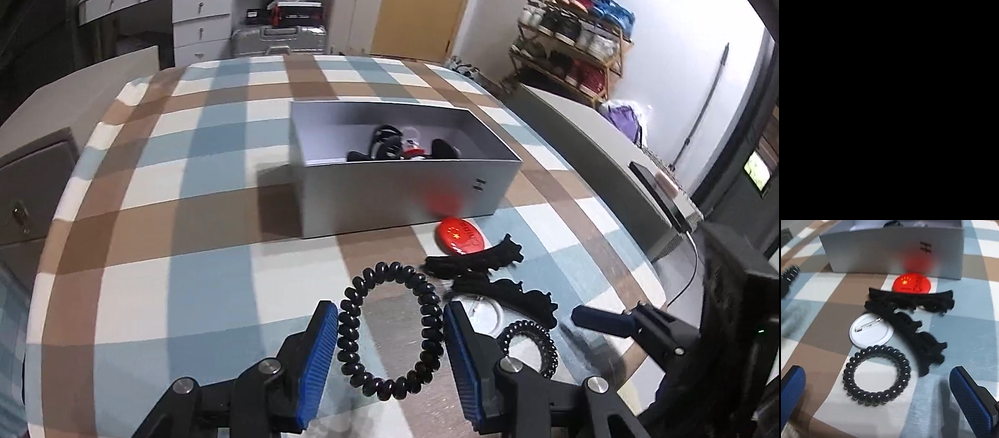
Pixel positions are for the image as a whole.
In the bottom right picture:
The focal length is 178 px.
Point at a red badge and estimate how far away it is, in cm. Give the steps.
Position in the image: (911, 283)
Edge pixels: (894, 281), (931, 284)
Apparent size = √((931 − 894)² + (284 − 281)²) = 37 px
True size ≈ 4.2 cm
Distance = focal length × true size / apparent size = 178 × 4.2 / 37 = 20.2 cm
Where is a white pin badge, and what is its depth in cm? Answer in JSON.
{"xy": [871, 331], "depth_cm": 16.4}
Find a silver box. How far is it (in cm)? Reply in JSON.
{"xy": [897, 251], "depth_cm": 19.3}
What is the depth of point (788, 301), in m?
0.235
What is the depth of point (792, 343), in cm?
17.7
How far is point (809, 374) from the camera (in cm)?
14.6
